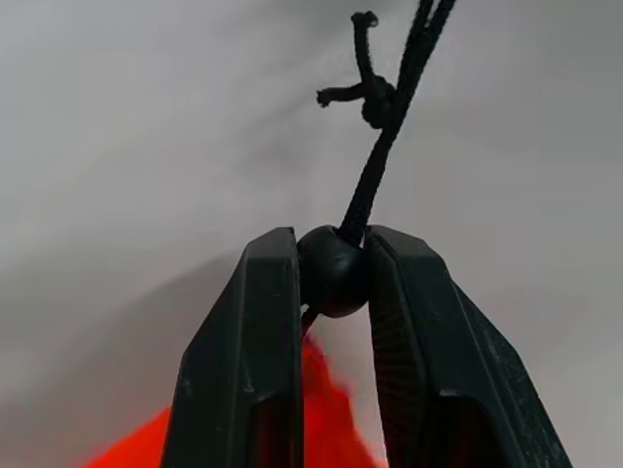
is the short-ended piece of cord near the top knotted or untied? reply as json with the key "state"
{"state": "knotted"}
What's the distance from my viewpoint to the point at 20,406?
Around 4.5 in
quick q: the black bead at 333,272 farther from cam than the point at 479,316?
Yes
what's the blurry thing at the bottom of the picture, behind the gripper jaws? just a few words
something bright red-orange, too blurry to identify
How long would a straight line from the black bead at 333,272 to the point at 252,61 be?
Around 3.1 in
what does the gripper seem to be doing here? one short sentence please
it seems to be gripping a round black bead that's on a cord.
